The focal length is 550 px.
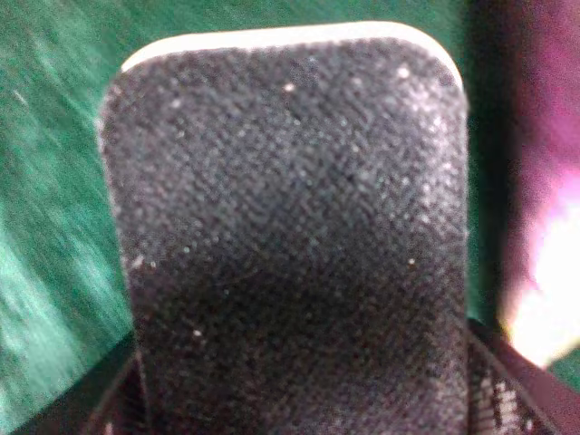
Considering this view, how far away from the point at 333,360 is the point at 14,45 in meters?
0.137

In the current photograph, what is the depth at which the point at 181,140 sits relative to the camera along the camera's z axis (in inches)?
3.09

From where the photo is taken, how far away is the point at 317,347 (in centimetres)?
8.7

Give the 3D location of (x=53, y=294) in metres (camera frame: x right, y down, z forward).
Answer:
(-0.080, 0.025, 0.187)

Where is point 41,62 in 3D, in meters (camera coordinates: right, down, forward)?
(-0.074, -0.046, 0.165)

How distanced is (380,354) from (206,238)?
0.109ft

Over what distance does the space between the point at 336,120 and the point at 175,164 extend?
0.079 feet

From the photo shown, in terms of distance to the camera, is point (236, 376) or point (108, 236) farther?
point (108, 236)

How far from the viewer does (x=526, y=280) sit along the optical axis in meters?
0.171

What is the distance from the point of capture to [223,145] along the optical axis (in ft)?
0.259

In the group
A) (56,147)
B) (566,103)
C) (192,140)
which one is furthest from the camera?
(56,147)

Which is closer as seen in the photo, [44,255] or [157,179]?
[157,179]

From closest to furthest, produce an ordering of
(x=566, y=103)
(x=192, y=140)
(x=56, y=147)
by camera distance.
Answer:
(x=192, y=140)
(x=566, y=103)
(x=56, y=147)

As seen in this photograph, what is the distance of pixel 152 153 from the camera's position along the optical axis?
0.079 meters

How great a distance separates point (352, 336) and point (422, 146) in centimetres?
3.1

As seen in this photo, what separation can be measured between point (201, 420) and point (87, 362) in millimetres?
122

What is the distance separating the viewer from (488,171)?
0.574ft

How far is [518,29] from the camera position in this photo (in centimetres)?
15.7

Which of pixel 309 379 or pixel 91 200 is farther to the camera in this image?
pixel 91 200

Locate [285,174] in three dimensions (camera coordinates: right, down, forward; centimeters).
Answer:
(-0.1, -0.6, 8.0)

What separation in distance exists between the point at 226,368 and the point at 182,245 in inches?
0.84

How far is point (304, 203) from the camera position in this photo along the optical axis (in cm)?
8.2

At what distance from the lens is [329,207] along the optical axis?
0.268ft
